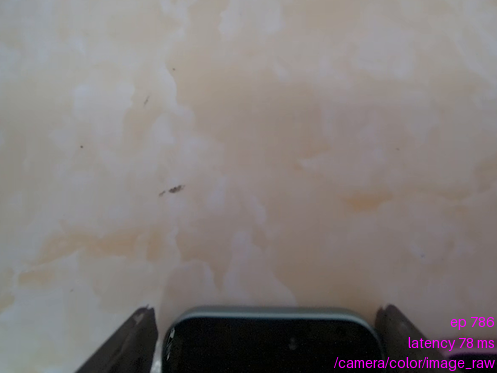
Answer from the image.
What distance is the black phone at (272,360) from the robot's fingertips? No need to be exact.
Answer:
0.01 m
